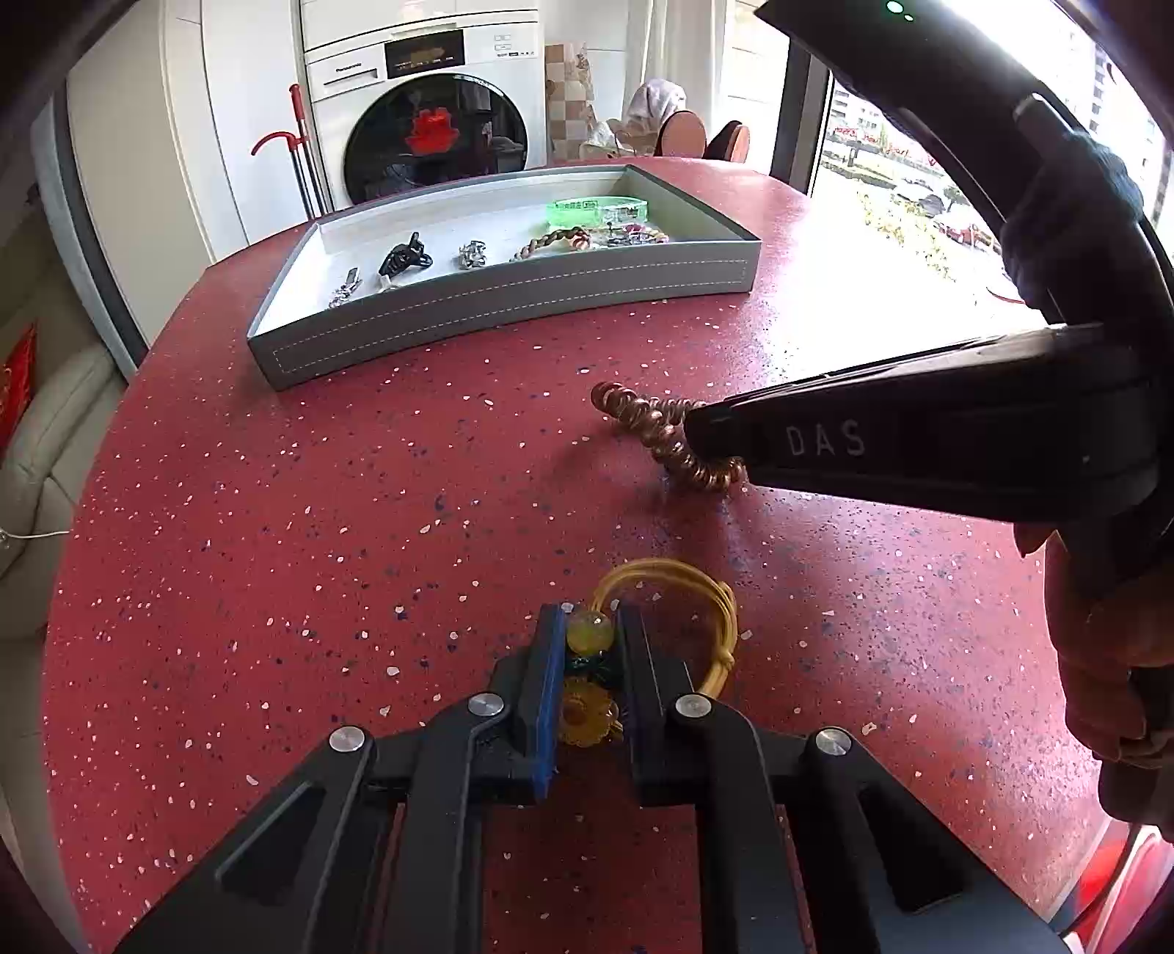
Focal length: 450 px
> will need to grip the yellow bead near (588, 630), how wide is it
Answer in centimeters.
1.1cm
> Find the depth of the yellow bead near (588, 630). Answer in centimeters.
10.6cm
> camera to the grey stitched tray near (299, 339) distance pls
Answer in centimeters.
17.5cm
